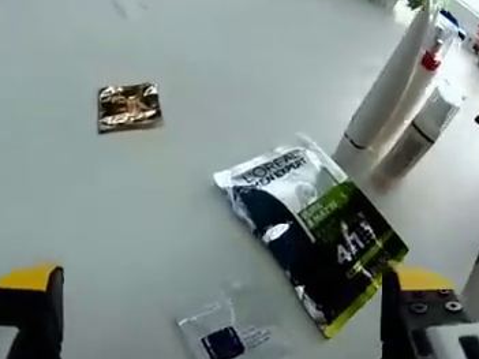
<question>Find the depth of the gold foil packet. Measure in meters. Format: JSON</question>
<answer>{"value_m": 0.283}</answer>
<question>Planning a pinch grasp: is the gold foil packet narrower than the 0.2 m finger gap? Format: JSON</question>
<answer>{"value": true}</answer>
